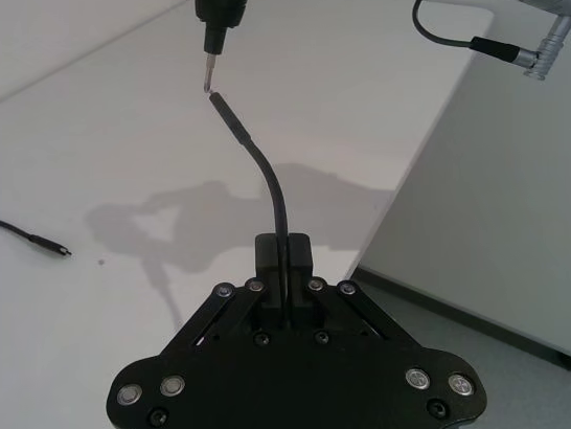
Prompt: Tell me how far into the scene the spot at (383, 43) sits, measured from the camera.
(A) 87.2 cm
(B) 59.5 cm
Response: (B) 59.5 cm

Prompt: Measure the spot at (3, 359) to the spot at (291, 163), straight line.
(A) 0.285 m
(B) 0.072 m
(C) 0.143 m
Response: (A) 0.285 m

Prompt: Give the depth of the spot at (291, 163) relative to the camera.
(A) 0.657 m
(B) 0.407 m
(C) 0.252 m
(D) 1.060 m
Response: (B) 0.407 m

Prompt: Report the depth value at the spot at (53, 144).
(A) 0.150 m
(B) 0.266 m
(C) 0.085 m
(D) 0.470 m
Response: (D) 0.470 m

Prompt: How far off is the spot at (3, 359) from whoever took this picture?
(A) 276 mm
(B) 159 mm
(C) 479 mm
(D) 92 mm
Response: (A) 276 mm

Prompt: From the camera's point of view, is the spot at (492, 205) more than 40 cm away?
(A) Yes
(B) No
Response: (A) Yes

